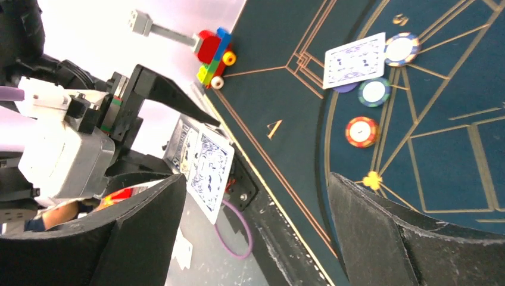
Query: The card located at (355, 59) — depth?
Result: 36.6 cm.
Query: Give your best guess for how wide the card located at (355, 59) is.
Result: 8.7 cm.
